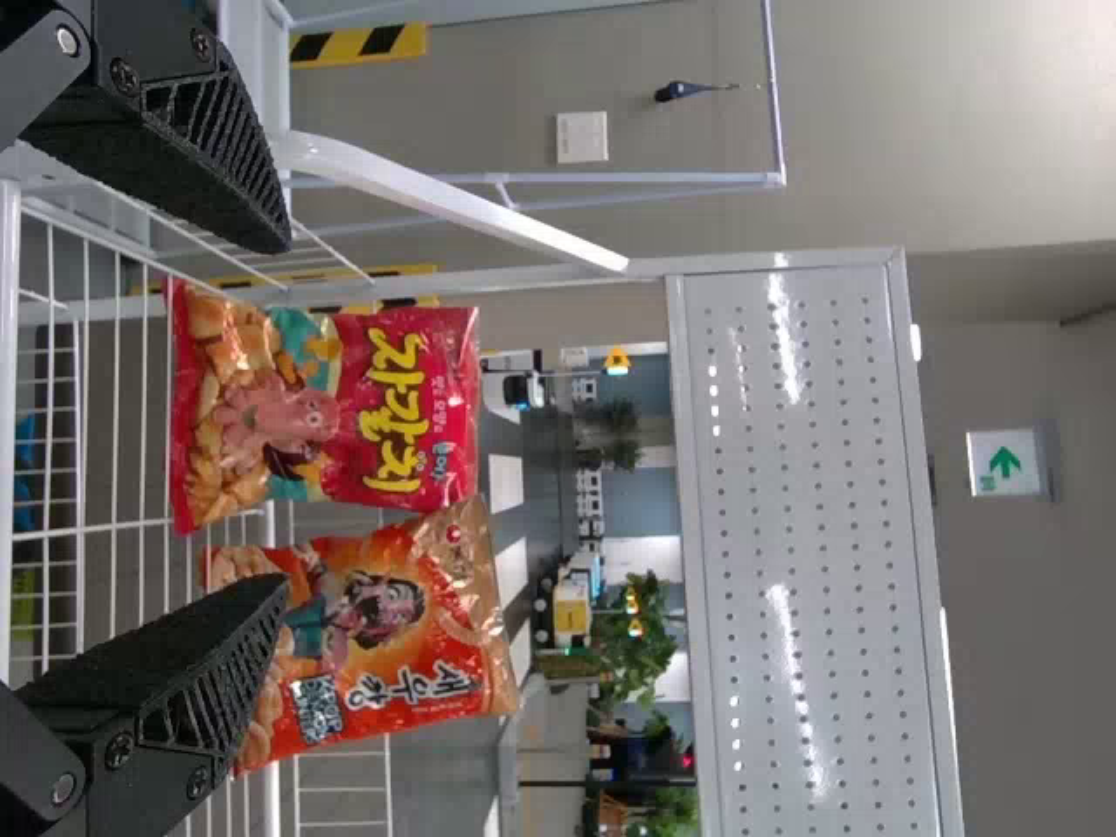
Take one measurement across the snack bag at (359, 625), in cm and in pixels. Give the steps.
Actual span ≈ 14.9 cm
Edge pixels: (343, 538), (380, 733)
Span in the image = √((380 - 343)² + (733 - 538)²) = 198 px
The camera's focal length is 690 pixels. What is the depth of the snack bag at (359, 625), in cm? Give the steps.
Depth = focal length · actual span / span in the image = 690 · 14.9 / 198 = 51.9 cm
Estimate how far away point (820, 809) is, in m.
0.512
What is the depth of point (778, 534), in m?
0.532
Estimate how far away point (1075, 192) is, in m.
1.472
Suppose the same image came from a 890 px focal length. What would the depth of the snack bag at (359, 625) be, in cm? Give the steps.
Depth = focal length · actual span / span in the image = 890 · 14.9 / 198 = 67.0 cm
